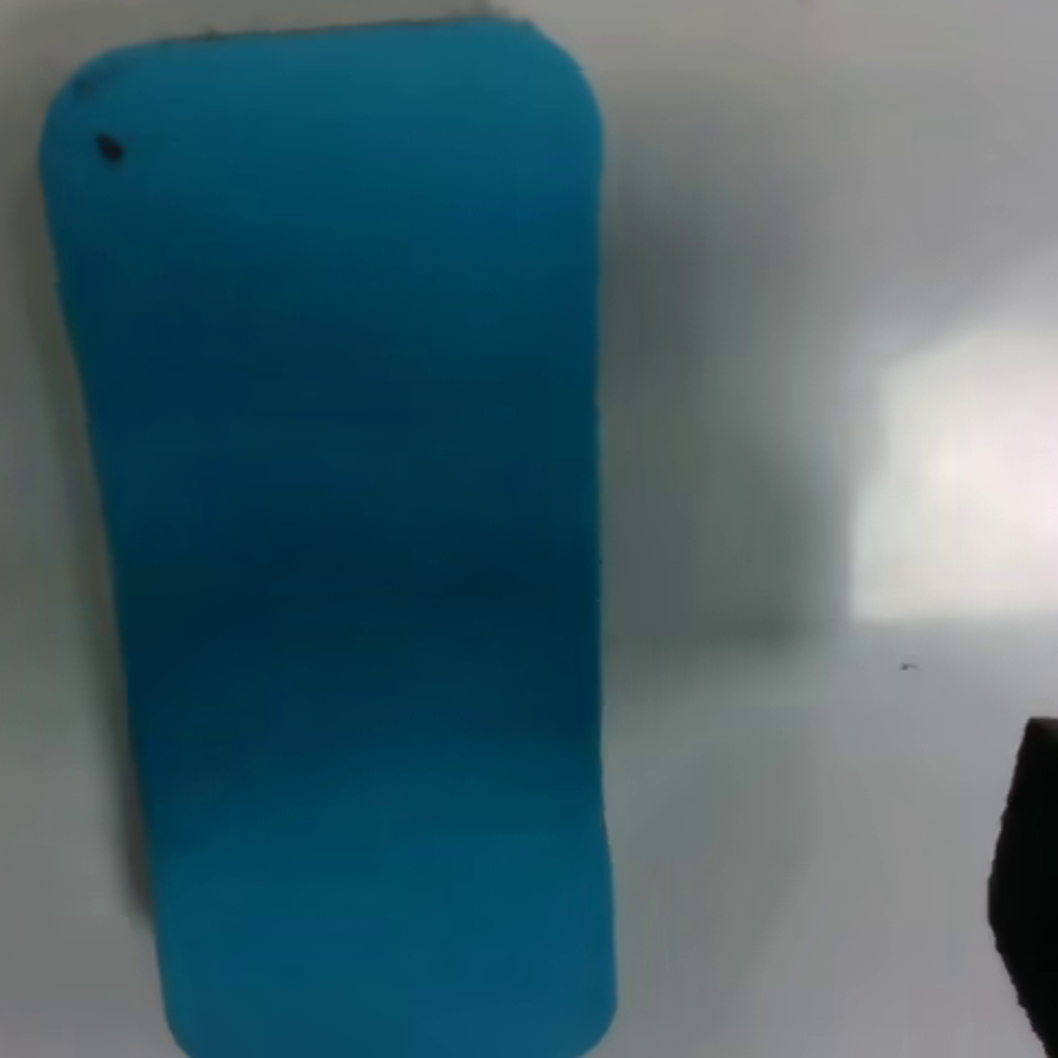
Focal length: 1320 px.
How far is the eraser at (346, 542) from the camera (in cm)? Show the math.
Real size ≈ 4.7 cm
Edge pixels: (110, 547), (597, 537)
Apparent size = √((597 − 110)² + (547 − 537)²) = 487 px
Distance = focal length × real size ÷ apparent size = 1320 × 4.7 ÷ 487 = 12.7 cm
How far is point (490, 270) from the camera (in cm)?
12.0
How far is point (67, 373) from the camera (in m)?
0.132
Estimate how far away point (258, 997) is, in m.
0.143
